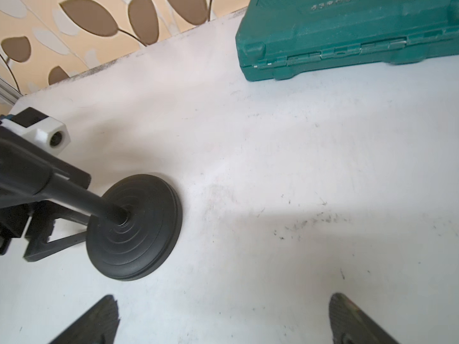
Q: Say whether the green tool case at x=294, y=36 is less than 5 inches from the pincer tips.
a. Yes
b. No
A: b
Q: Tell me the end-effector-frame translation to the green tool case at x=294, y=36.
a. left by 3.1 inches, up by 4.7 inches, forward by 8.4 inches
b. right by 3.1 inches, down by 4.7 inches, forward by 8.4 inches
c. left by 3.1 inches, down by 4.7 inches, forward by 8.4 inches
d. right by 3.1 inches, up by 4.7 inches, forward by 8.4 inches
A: d
